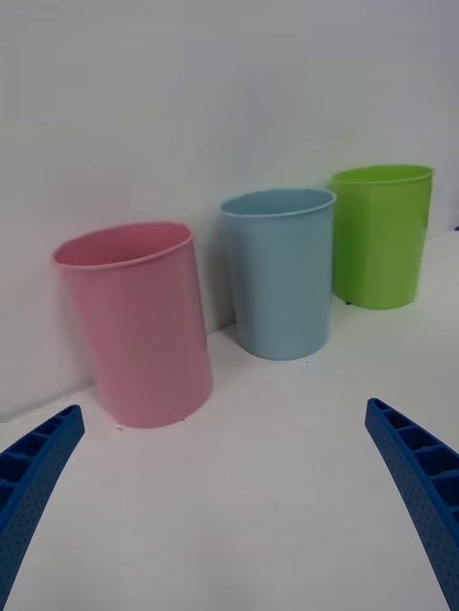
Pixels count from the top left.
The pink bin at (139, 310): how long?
26.5 centimetres
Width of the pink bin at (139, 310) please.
14.0 centimetres
